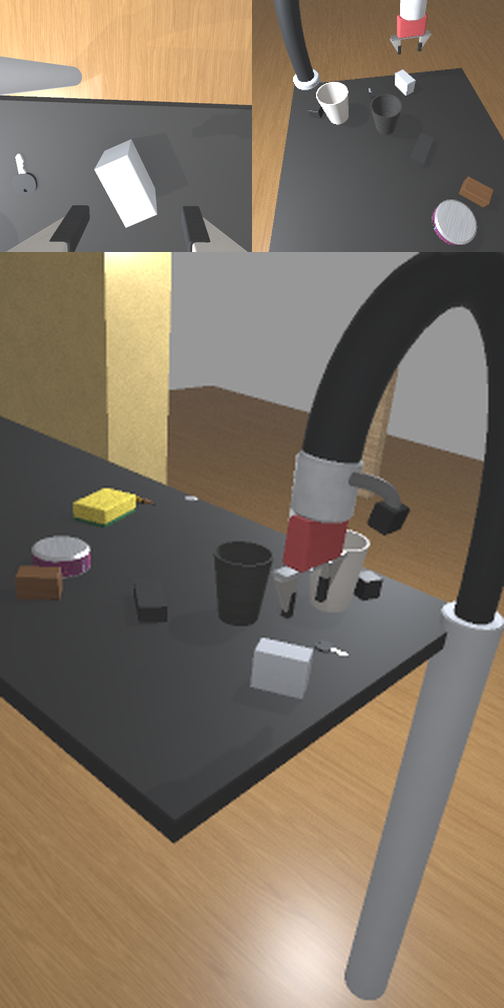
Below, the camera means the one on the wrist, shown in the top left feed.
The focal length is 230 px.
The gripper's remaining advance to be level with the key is 11.4 centimeters.
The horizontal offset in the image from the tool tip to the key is 13.1 centimeters left.
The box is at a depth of 20.0 centimeters.
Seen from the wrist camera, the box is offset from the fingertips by 1.3 centimeters left.
